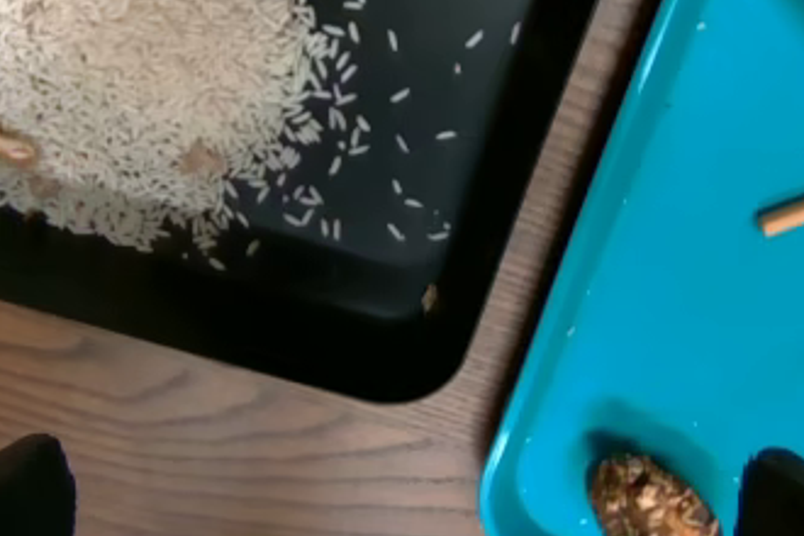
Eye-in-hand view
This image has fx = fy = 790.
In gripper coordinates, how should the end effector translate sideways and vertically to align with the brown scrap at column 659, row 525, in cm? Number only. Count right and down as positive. (8.8, 15.3)
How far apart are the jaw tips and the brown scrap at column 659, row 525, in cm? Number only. 21.8
